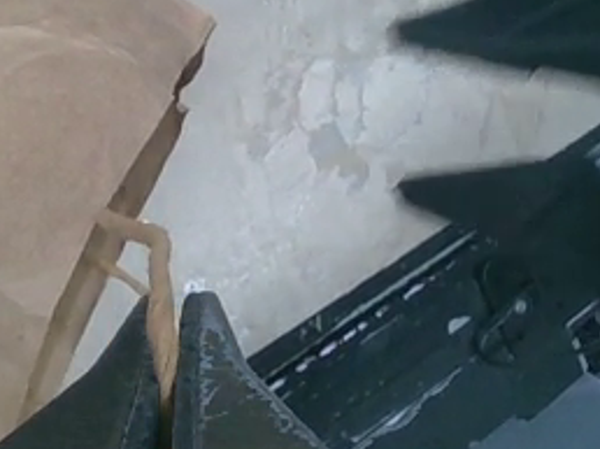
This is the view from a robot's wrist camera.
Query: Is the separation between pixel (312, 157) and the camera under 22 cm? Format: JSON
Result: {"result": false}
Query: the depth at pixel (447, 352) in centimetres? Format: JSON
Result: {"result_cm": 58.4}
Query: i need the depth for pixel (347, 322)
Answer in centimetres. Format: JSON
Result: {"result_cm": 55.0}
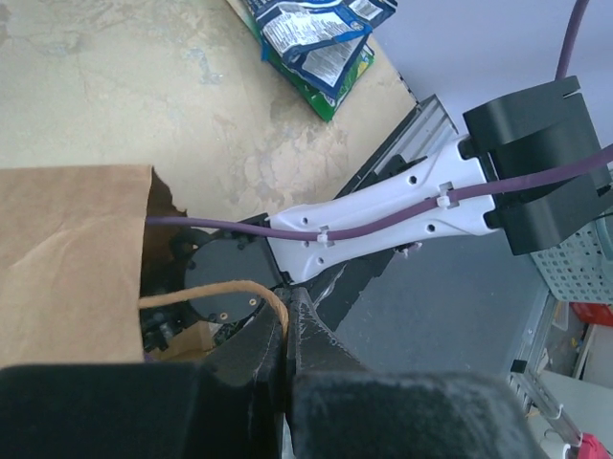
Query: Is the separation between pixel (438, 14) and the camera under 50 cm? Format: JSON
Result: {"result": false}
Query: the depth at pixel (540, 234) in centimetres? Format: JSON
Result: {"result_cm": 21.2}
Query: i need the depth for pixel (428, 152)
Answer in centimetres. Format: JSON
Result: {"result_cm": 73.4}
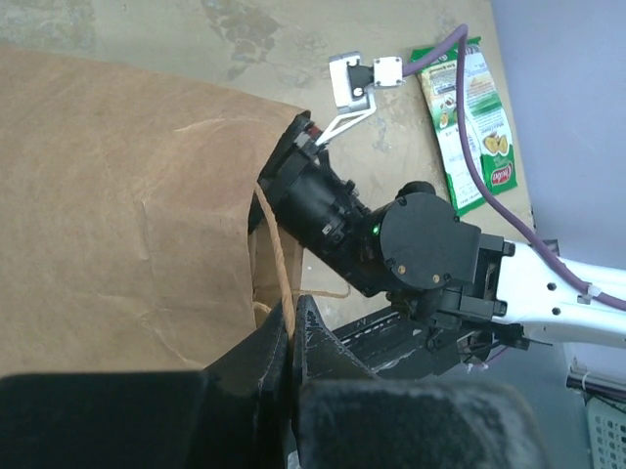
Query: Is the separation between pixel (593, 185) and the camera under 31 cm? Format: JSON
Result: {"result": false}
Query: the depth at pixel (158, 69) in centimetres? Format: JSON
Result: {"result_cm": 44.5}
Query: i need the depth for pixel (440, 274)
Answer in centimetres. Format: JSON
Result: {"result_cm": 23.1}
